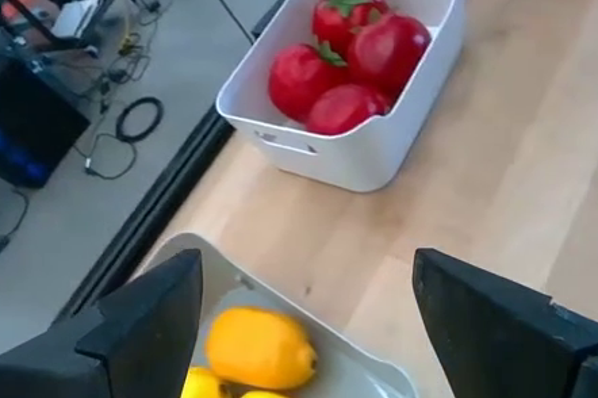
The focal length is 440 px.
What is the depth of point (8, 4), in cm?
286.3
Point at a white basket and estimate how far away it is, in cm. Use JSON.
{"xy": [352, 160], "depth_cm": 30.3}
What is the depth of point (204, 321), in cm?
34.7
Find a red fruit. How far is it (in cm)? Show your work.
Pixel: (352, 102)
Edge pixels: (306, 125), (379, 92)
Size in pixels = √((379 - 306)² + (125 - 92)²) = 80 px
Real size ≈ 5.7 cm
Distance from the camera = focal length · real size / size in pixels = 440 · 5.7 / 80 = 31.4 cm
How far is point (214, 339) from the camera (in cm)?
28.6
